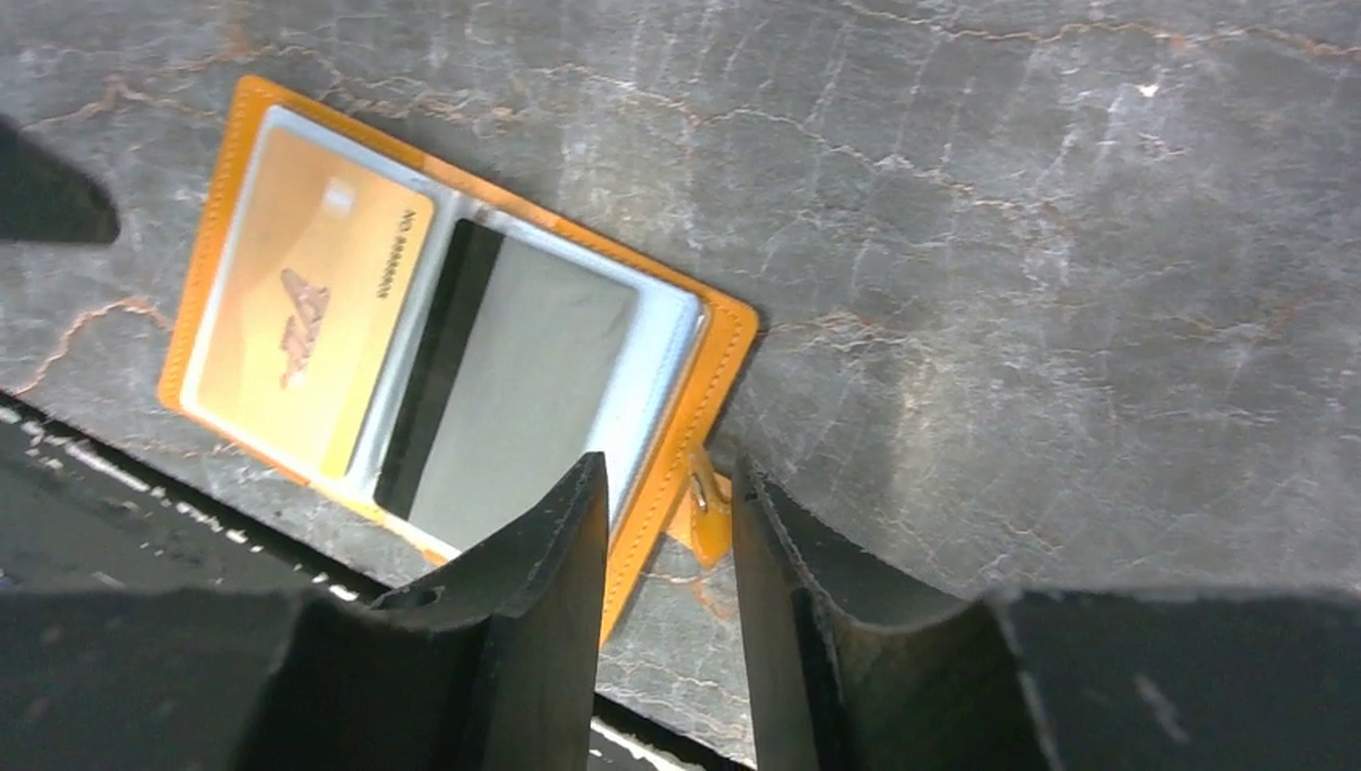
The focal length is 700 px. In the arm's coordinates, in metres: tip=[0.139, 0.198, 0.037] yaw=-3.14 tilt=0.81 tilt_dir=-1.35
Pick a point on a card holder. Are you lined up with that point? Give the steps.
Card holder: at (488, 216)
Going straight down, the gripper lands at: (697, 440)
Offset right in the picture ≈ -0.057 m
Offset up in the picture ≈ 0.059 m
Picture right, in the arm's axes = (cos(yaw), sin(yaw)) = (cos(-3.14), sin(-3.14)) = (-1.000, -0.002)
Picture up, in the arm's axes = (-sin(yaw), cos(yaw)) = (0.002, -1.000)
Move = offset right × picture right + offset up × picture up = -0.057 × (-1.000, -0.002) + 0.059 × (0.002, -1.000) = (0.057, -0.059) m
Goal = tip + move = (0.139, 0.198) + (0.057, -0.059) = (0.196, 0.139) m
Length of the move = √(0.057² + (-0.059)²) = 0.082 m
Lined up (within 0.02 m)? 0.082 ≥ 0.02, so no
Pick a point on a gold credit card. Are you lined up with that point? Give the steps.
Gold credit card: at (333, 224)
Going straight down, the gripper lands at: (697, 440)
Offset right in the picture ≈ -0.099 m
Offset up in the picture ≈ 0.057 m
Picture right, in the arm's axes = (cos(yaw), sin(yaw)) = (cos(-3.14), sin(-3.14)) = (-1.000, -0.002)
Picture up, in the arm's axes = (-sin(yaw), cos(yaw)) = (0.002, -1.000)
Move = offset right × picture right + offset up × picture up = -0.099 × (-1.000, -0.002) + 0.057 × (0.002, -1.000) = (0.099, -0.057) m
Goal = tip + move = (0.139, 0.198) + (0.099, -0.057) = (0.238, 0.141) m
Length of the move = √(0.099² + (-0.057)²) = 0.114 m
Lined up (within 0.02 m)? 0.114 ≥ 0.02, so no
